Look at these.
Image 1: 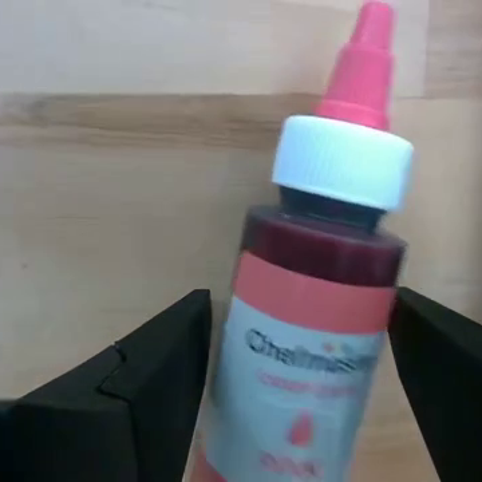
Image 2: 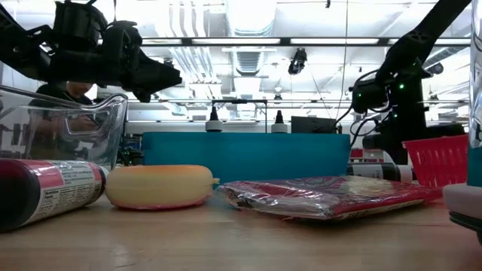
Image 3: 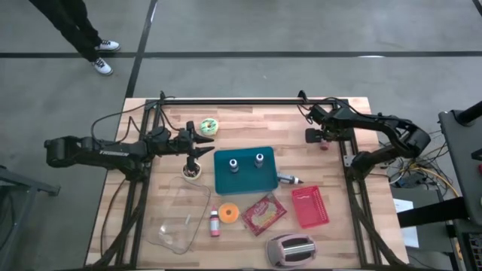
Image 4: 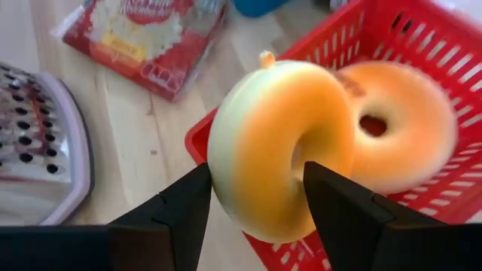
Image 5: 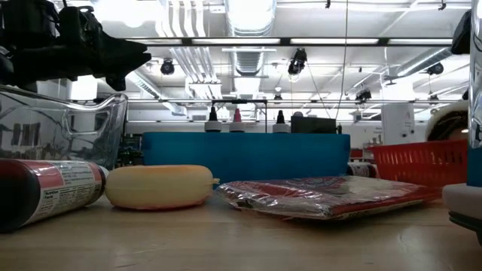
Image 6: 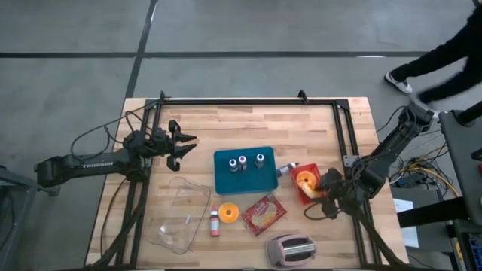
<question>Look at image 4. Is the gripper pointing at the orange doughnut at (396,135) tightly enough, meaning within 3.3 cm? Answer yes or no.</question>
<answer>No</answer>
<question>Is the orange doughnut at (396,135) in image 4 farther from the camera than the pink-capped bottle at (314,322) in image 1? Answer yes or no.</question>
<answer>Yes</answer>
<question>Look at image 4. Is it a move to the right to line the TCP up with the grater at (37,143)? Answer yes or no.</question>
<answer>No</answer>
